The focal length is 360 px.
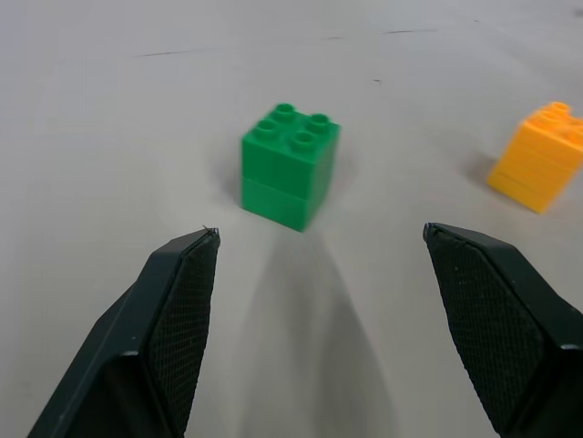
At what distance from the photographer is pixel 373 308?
0.133m

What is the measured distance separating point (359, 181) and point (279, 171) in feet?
0.202

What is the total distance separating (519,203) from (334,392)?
0.143 meters

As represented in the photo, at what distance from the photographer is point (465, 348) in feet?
0.261

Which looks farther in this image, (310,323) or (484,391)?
(310,323)

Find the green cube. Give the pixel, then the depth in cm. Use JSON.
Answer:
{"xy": [290, 164], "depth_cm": 13.7}

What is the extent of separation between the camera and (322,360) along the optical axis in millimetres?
118

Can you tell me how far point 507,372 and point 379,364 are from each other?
58mm

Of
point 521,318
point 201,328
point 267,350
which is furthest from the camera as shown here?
point 267,350

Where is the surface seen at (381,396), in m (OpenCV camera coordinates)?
(0.028, 0.055, 0.111)

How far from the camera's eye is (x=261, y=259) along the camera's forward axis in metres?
0.148

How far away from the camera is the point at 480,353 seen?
73mm

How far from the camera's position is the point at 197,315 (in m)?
0.079

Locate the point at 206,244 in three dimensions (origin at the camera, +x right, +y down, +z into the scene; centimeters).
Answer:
(-2.1, 0.6, 8.8)

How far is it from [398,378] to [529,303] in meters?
0.065

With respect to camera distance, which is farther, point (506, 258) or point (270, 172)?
point (270, 172)

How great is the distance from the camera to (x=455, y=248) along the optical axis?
8.4 centimetres

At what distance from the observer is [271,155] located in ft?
0.455
